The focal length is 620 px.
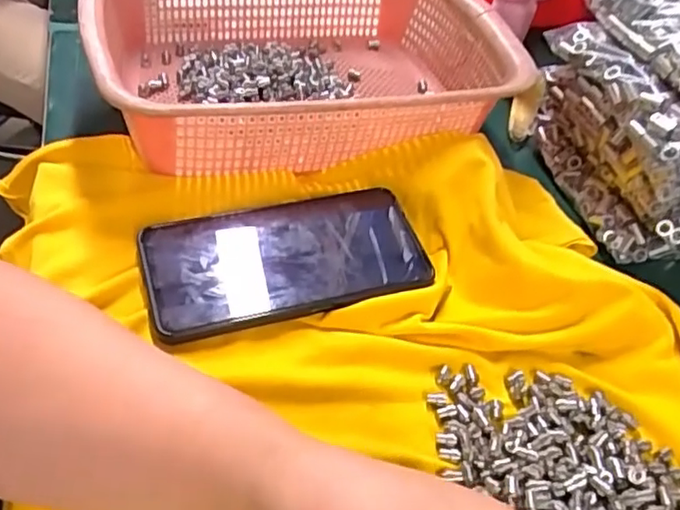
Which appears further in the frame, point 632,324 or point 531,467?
point 632,324

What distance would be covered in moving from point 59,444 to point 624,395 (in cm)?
29.3

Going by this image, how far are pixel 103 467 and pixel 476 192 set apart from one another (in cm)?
26.8

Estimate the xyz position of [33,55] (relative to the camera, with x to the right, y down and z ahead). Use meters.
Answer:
(-0.449, -0.292, 0.878)

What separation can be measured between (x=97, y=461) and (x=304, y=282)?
0.521 feet

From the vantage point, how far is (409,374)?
0.340 metres

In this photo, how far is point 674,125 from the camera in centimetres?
37.1

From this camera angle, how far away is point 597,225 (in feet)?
1.432

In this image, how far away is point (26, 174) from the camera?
1.295 ft

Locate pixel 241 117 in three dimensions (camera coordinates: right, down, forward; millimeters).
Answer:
(-58, -81, 362)

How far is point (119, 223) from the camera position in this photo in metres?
0.371

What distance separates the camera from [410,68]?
1.798 ft

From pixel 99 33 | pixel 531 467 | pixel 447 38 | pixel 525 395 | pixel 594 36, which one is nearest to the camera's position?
pixel 531 467

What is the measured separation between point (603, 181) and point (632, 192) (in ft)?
0.101

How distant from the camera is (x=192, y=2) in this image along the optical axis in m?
0.505

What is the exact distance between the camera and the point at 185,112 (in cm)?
34.5

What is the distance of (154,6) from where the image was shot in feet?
1.609

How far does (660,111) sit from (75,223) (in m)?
0.348

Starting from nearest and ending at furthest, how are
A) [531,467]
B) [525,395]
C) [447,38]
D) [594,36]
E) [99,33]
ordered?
[531,467] < [525,395] < [99,33] < [594,36] < [447,38]

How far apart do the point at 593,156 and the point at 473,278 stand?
145 mm

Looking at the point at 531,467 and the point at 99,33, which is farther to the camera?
the point at 99,33

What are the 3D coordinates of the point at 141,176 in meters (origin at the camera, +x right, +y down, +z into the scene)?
(-0.130, -0.051, 0.396)

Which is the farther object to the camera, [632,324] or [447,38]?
[447,38]
